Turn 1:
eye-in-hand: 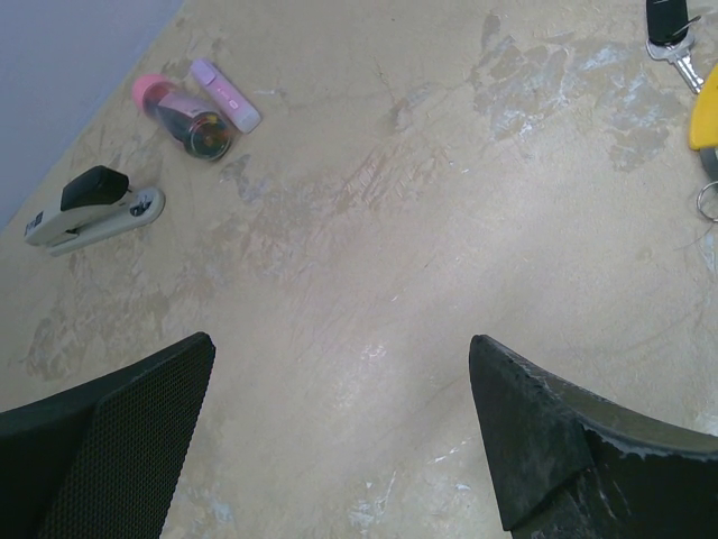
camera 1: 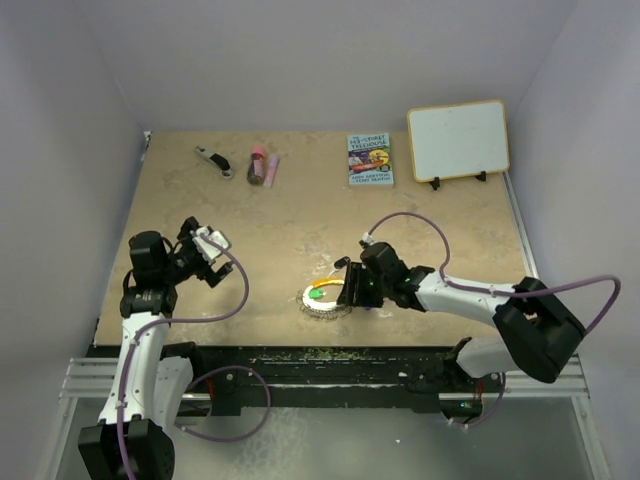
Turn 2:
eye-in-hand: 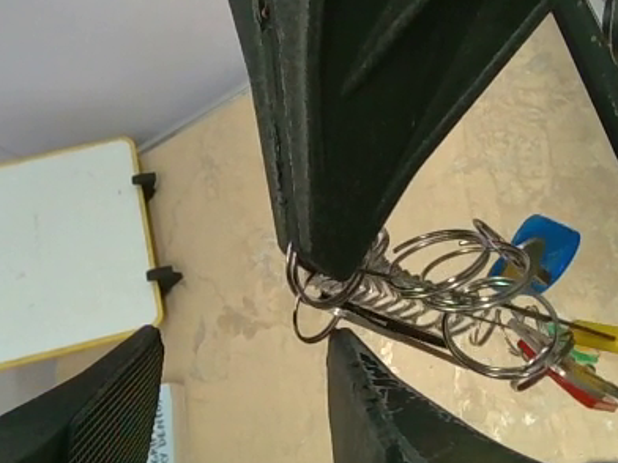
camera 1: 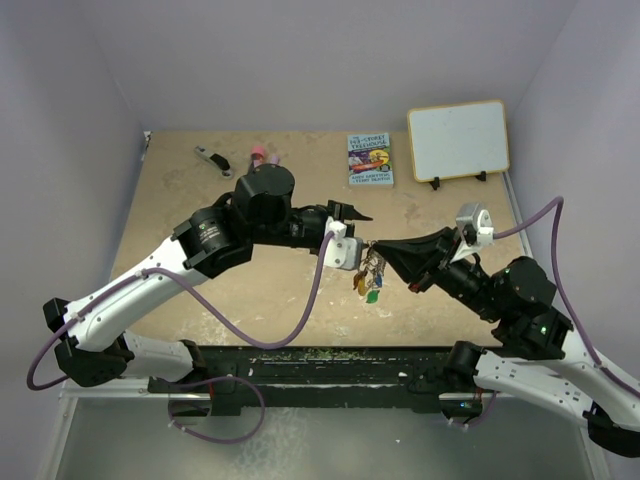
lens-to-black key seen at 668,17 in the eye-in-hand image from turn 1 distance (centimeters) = 28.7
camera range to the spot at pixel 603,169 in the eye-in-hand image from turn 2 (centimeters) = 50.0
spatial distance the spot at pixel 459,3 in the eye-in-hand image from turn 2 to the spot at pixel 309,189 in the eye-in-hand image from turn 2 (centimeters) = 5.2
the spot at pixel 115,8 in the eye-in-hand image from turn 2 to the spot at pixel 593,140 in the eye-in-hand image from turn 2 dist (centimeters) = 52.8
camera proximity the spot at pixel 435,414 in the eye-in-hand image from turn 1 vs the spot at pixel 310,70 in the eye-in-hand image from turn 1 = spot at pixel 435,414 in the eye-in-hand image from turn 1
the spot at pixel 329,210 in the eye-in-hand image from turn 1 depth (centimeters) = 34.7
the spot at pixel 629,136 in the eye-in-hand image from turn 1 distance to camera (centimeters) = 27.8
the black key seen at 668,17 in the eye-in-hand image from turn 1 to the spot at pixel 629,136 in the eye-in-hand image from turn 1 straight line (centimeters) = 8.8
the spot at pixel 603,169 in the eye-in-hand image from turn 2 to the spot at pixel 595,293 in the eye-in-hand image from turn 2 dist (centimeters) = 10.2
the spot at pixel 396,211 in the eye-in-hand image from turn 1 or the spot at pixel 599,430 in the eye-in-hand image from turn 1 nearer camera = spot at pixel 599,430 in the eye-in-hand image from turn 1
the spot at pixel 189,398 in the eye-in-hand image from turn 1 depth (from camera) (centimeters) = 12.8
